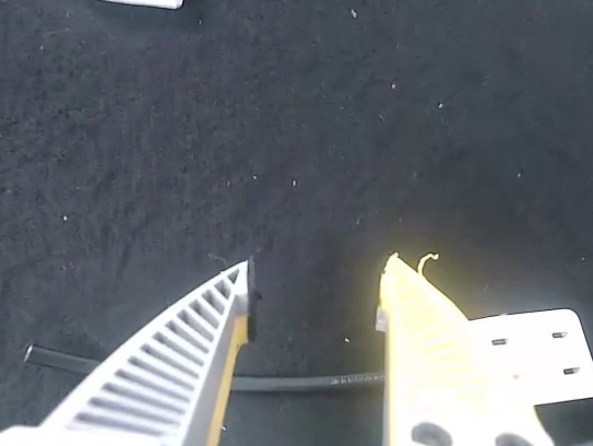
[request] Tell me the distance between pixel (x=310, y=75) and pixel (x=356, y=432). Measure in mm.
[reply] 147
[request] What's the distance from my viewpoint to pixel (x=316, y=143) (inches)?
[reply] 8.3
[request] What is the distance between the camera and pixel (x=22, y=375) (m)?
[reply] 0.167
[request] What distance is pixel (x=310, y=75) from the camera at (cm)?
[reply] 22.2
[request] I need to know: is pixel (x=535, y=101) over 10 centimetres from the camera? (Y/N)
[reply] Y.
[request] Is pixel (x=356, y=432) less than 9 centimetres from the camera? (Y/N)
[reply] N.
